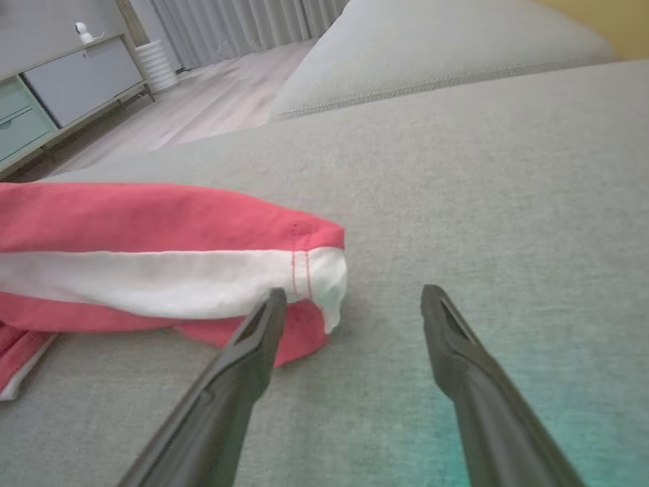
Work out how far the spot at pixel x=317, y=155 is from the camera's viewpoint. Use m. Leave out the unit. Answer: 0.261
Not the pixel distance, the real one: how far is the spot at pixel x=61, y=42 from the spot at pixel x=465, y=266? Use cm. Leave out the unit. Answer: 328.0
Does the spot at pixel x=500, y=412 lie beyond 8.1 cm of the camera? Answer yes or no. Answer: no
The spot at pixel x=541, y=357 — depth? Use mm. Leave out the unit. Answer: 108
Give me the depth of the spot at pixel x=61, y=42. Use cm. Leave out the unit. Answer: 245.8
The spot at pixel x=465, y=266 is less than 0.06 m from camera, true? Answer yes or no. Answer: no
